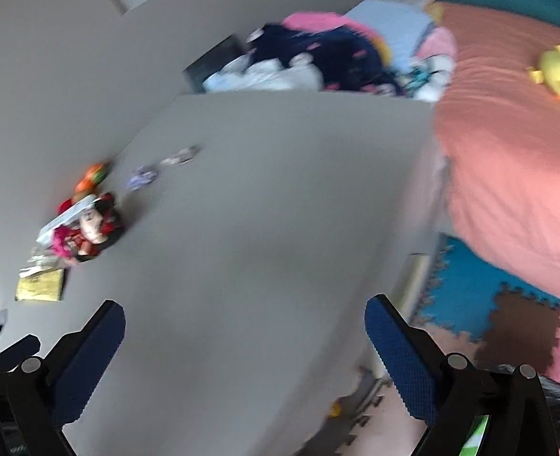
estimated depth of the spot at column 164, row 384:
19.7 cm
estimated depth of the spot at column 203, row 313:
22.5 cm
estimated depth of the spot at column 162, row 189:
35.1 cm
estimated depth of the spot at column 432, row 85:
60.9 cm
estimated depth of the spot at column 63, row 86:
35.1 cm
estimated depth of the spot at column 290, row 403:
16.5 cm
